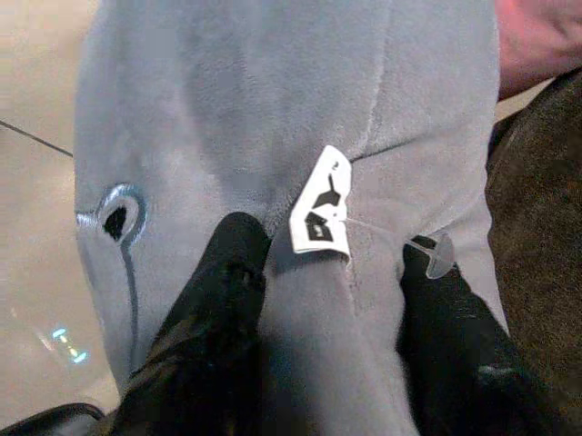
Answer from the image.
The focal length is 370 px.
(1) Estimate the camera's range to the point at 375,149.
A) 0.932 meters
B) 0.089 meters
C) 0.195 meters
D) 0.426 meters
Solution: B)
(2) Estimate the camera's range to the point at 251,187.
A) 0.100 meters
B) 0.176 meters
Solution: A)
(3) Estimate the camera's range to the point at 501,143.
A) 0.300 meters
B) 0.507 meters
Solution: A)
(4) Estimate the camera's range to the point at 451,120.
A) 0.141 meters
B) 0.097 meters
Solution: B)
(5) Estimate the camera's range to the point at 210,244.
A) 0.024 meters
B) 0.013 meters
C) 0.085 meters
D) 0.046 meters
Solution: C)
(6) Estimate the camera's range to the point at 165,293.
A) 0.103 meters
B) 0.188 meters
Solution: A)
